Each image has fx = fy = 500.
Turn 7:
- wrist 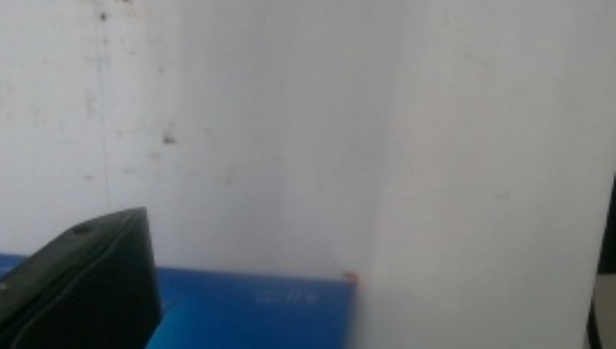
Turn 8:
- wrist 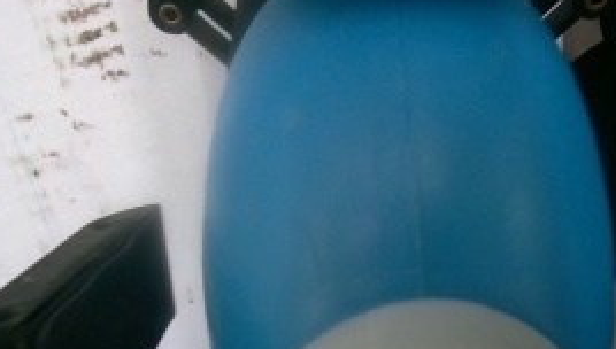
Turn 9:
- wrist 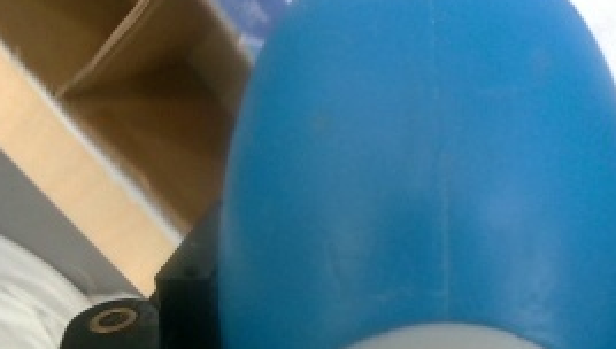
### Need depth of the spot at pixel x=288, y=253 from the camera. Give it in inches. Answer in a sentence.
From the viewpoint of this photo, the spot at pixel x=288, y=253 is 2.7 inches away.

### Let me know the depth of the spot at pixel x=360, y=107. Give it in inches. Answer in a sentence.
In camera coordinates, the spot at pixel x=360, y=107 has a depth of 2.8 inches.

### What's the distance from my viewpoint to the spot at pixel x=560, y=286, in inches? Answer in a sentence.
In camera coordinates, the spot at pixel x=560, y=286 has a depth of 2.5 inches.

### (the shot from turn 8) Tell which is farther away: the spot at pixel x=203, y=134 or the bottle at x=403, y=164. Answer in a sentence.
Seen from the camera, of the spot at pixel x=203, y=134 and the bottle at x=403, y=164 the further one is the spot at pixel x=203, y=134.

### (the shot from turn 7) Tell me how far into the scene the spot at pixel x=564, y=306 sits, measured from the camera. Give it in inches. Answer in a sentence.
The distance from the camera to the spot at pixel x=564, y=306 is 11.2 inches.

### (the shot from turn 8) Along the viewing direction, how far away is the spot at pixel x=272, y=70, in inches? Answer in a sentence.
The photo places the spot at pixel x=272, y=70 at a depth of 3.7 inches.

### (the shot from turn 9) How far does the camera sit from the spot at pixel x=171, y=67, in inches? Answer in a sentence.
The spot at pixel x=171, y=67 has a depth from the camera of 15.1 inches.

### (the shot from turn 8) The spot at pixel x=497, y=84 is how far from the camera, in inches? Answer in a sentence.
The distance between the lens and the spot at pixel x=497, y=84 is 3.3 inches.

